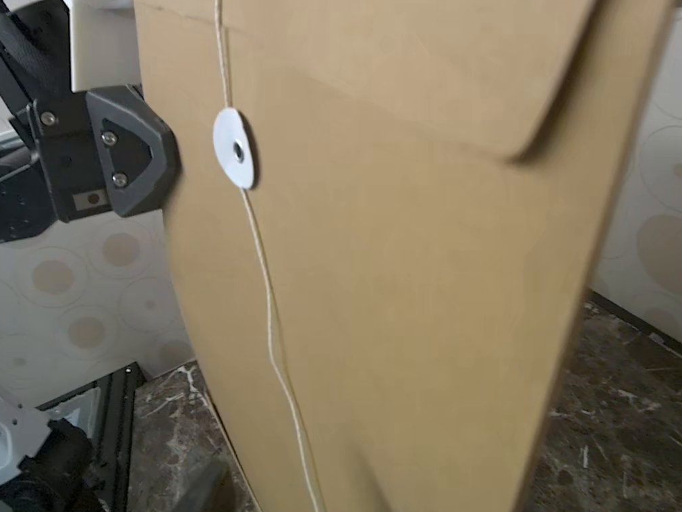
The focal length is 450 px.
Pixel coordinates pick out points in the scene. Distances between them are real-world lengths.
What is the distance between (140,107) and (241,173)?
11.8cm

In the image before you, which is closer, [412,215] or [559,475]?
[412,215]

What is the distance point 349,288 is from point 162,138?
14.8 centimetres

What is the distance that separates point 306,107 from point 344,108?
0.67 inches

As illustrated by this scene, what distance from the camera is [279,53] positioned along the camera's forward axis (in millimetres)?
97

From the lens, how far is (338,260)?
0.310ft

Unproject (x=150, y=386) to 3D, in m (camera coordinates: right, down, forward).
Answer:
(-0.331, 0.207, 0.808)

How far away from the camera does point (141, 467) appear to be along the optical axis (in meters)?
0.67

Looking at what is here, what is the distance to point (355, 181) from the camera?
78 millimetres

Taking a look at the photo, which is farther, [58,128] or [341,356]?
[58,128]

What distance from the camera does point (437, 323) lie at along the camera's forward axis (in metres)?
0.07

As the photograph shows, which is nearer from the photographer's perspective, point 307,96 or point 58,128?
point 307,96

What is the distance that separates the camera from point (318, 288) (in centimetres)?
11.0

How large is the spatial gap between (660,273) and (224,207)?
65.2cm

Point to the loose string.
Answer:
(270, 309)

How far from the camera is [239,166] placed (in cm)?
13.7

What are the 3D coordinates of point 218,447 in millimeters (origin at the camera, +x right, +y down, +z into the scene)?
(-172, 247, 660)

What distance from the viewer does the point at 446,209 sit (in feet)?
0.19
